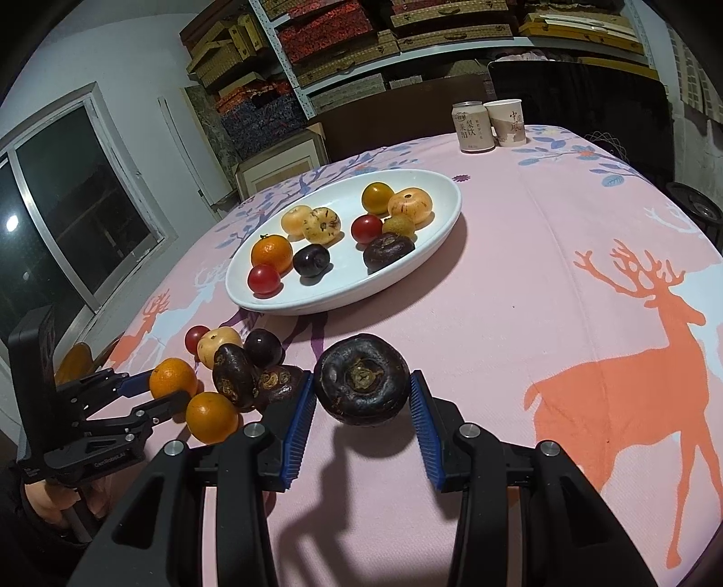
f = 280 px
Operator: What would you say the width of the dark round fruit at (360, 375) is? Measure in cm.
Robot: 4.1 cm or so.
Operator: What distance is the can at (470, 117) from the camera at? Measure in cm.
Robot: Estimated at 35.7 cm.
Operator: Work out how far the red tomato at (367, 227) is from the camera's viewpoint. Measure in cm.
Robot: 24.9 cm or so.
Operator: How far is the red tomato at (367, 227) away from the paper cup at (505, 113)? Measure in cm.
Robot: Around 35.7 cm, point to point.
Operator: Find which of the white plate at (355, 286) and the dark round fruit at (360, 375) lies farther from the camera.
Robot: The white plate is the more distant one.
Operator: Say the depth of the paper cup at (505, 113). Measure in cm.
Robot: 33.6 cm, roughly.
